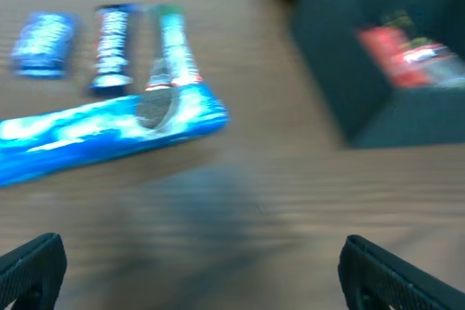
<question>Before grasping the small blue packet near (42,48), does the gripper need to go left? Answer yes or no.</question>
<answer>Yes</answer>
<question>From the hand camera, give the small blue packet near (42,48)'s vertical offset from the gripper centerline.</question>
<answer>Up by 32 mm</answer>
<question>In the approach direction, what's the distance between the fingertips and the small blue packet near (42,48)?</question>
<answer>Approx. 207 mm</answer>
